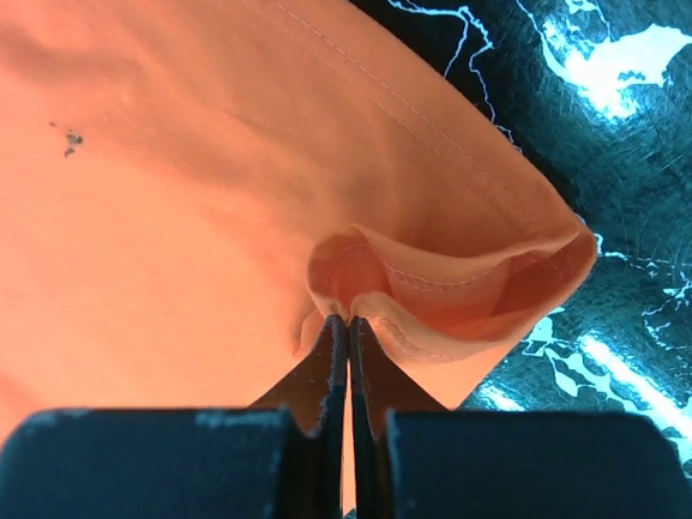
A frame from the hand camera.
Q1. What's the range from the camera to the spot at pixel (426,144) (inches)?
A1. Roughly 5.7 inches from the viewpoint.

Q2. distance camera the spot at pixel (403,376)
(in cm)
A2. About 9.6 centimetres.

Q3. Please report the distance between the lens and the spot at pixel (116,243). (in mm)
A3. It's 204 millimetres away.

